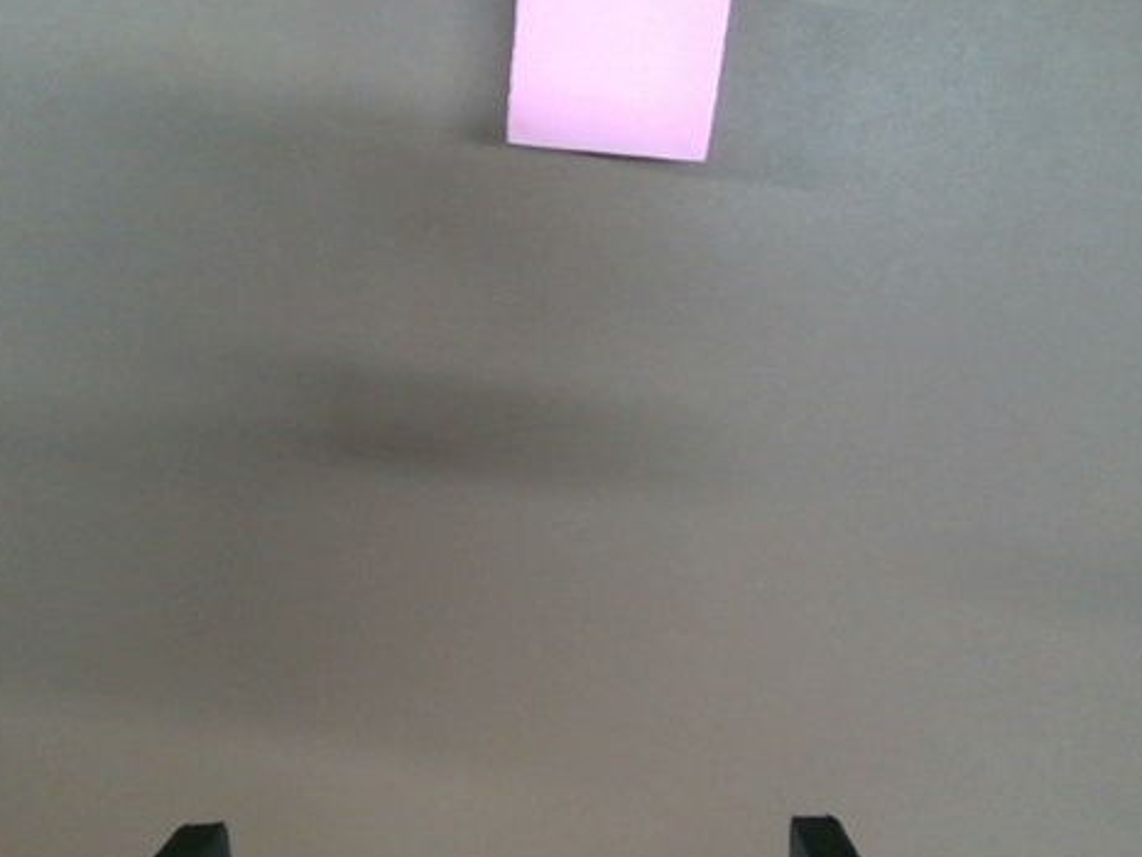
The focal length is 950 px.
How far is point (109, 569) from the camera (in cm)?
42.0
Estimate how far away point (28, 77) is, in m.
0.349
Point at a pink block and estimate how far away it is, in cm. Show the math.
Location: (623, 18)
Edges: (515, 36), (722, 56)
Apparent size = √((722 − 515)² + (56 − 36)²) = 208 px
Actual size ≈ 6.2 cm
Depth = focal length × actual size ÷ apparent size = 950 × 6.2 ÷ 208 = 28.3 cm
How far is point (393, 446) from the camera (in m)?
0.391
